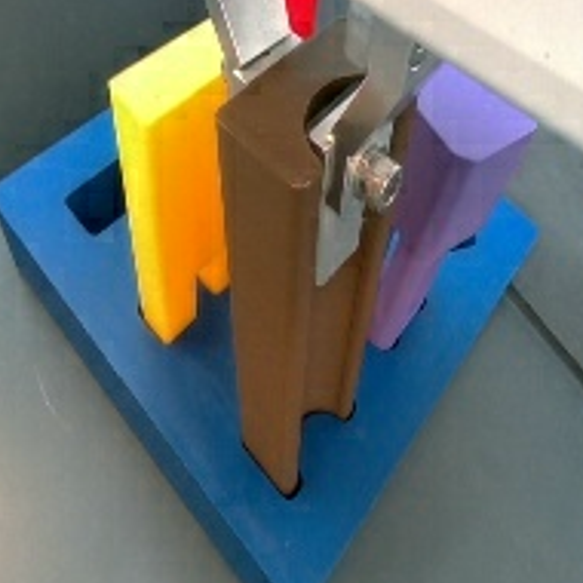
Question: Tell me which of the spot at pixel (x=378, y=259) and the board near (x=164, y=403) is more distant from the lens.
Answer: I think the board near (x=164, y=403).

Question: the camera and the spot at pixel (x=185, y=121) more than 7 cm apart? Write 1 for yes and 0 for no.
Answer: 1

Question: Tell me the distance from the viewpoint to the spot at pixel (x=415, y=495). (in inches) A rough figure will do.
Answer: It's about 10 in away.

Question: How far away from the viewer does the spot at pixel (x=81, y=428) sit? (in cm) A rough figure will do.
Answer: Somewhere near 25 cm.

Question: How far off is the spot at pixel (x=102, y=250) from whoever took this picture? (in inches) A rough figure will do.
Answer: 10 in, roughly.

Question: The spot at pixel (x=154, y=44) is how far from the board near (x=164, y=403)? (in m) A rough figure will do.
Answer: Roughly 0.23 m in a straight line.

